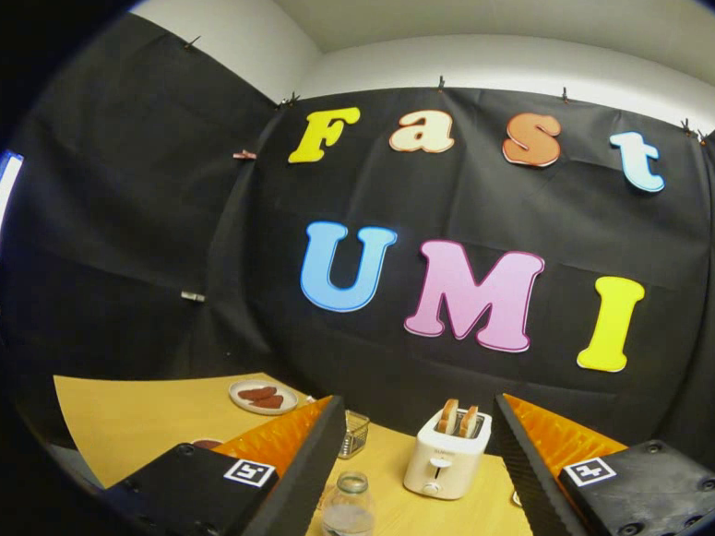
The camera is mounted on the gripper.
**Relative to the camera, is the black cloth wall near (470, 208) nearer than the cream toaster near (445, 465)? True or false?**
false

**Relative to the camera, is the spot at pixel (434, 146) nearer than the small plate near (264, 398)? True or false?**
false

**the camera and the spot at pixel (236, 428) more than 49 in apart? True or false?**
false

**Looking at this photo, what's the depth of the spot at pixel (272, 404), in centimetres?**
72.7 cm

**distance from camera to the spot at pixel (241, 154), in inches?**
49.5 in

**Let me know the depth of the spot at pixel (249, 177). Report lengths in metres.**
1.280 m

